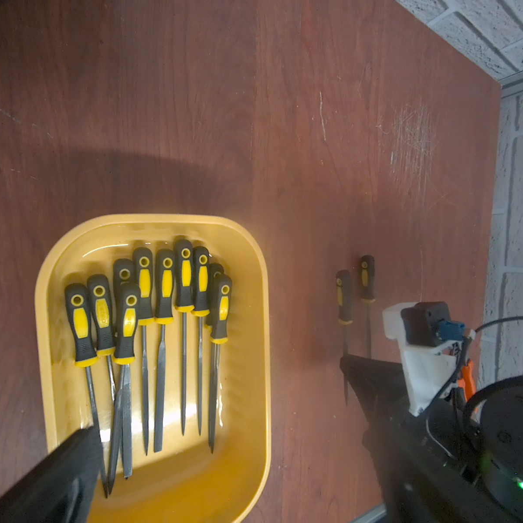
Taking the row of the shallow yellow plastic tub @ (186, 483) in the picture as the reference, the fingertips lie above it.
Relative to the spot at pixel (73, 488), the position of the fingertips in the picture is higher.
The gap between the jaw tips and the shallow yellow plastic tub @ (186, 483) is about 23.4 centimeters.
